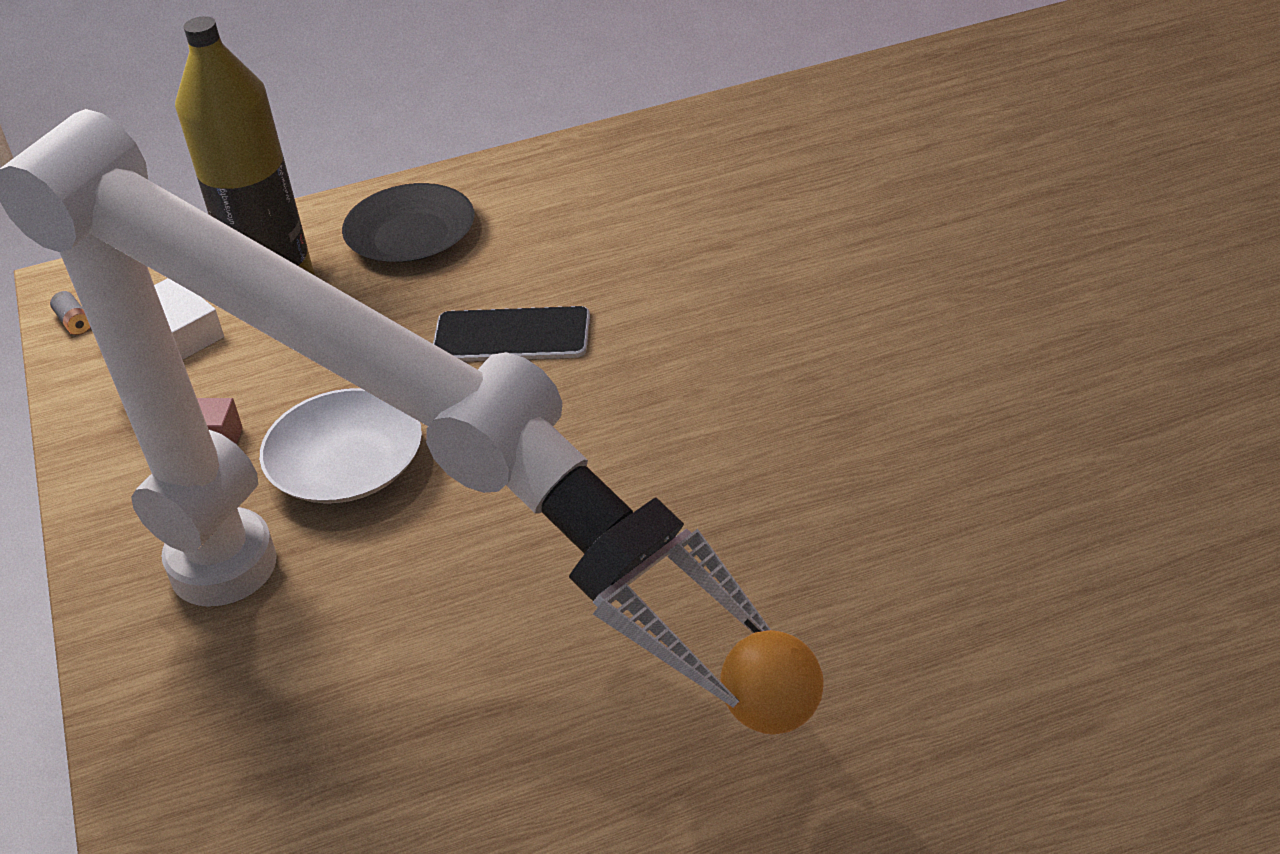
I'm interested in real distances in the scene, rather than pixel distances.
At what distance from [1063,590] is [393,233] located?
2.750ft

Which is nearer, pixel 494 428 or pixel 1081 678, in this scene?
pixel 494 428

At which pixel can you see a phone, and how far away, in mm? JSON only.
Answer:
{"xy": [514, 332], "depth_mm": 1663}

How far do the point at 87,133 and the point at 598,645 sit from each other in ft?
1.845

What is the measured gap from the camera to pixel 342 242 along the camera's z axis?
1.815m

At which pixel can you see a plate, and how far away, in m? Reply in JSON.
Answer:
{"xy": [408, 222], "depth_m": 1.826}

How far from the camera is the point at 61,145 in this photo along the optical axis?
116.1 cm

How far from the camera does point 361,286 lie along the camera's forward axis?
1.753 metres

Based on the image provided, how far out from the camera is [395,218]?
183.4cm

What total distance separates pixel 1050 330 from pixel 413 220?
0.698 m

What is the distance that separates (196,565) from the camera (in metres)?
1.421

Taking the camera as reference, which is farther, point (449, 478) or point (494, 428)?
point (449, 478)

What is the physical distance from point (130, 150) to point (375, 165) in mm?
1962

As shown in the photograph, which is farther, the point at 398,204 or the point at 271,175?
the point at 398,204

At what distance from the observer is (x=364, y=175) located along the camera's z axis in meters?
3.101

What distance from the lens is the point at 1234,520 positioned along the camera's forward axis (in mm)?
1413

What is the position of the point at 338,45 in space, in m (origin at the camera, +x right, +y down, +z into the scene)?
(-0.633, -0.801, 3.472)

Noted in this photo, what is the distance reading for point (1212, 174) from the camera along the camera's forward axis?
5.846 feet

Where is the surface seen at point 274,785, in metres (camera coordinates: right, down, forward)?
(-0.285, 0.279, 1.288)
